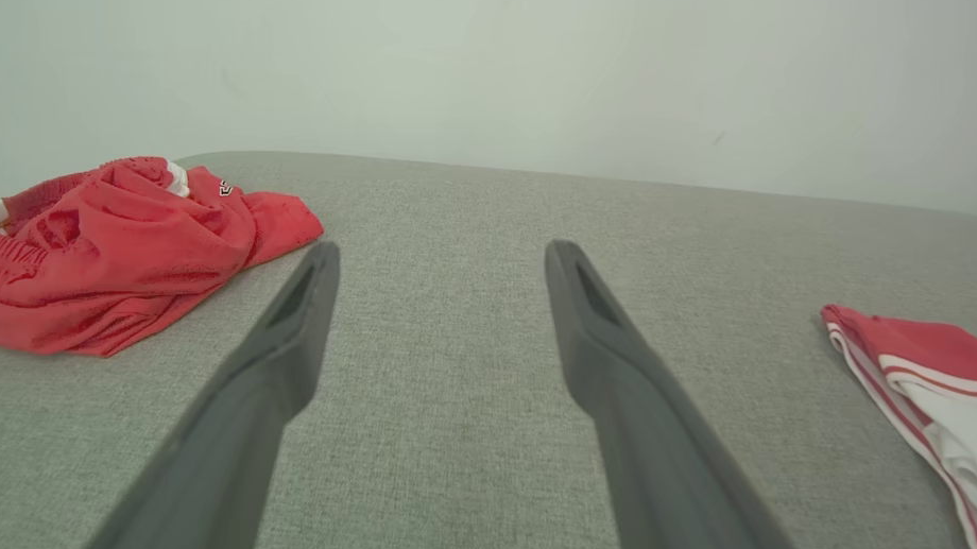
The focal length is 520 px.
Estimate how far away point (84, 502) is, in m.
0.192
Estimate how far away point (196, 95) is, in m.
0.633
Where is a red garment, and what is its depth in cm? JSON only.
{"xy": [112, 255], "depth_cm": 24.6}
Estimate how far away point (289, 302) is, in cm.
9.1
